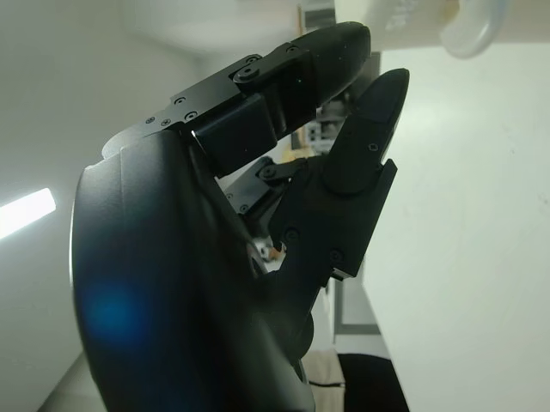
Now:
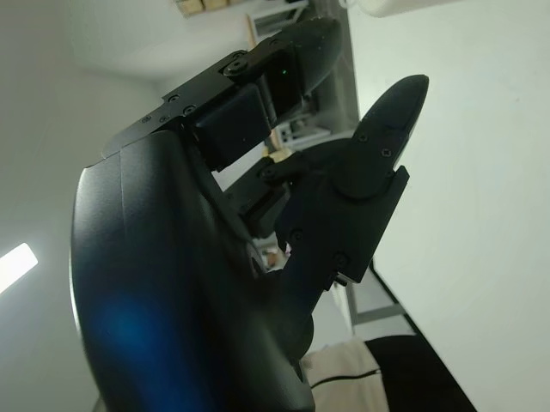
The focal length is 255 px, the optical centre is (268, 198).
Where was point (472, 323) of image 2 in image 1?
[432, 361]
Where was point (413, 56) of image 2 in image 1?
[429, 84]
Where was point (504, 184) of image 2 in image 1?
[484, 233]
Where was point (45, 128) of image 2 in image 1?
[86, 85]
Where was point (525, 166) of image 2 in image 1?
[505, 219]
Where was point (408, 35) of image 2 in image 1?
[429, 62]
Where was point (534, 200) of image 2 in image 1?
[507, 255]
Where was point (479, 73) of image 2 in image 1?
[482, 115]
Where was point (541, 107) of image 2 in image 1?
[531, 164]
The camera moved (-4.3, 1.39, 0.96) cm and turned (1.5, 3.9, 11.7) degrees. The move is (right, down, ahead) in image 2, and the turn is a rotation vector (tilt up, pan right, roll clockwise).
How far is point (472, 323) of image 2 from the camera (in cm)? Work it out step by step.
Match in image 1: (432, 361)
Lens distortion: small
Corrected for the turn = (432, 361) rotated by (-1.5, -3.9, -11.7) degrees = (440, 329)
Disparity in x = 440 - 472 = -32 px
Pixels from centre = 440 - 268 = 172 px
Depth = (focal length * move right - pixels from centre * move ahead) / disparity = (255 * (-4.3) - 172 * 0.96) / (-32) = (-1096.5 - 165.12) / (-32) = -1261.62 / (-32) = 39.4 cm
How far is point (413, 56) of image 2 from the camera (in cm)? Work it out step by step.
Match in image 1: (429, 84)
Lens distortion: small
Corrected for the turn = (429, 84) rotated by (-1.5, -3.9, -11.7) degrees = (380, 69)
Disparity in x = 380 - 413 = -33 px
Pixels from centre = 380 - 268 = 112 px
Depth = (focal length * move right - pixels from centre * move ahead) / disparity = (255 * (-4.3) - 112 * 0.96) / (-33) = (-1096.5 - 107.52) / (-33) = -1204.02 / (-33) = 36.5 cm
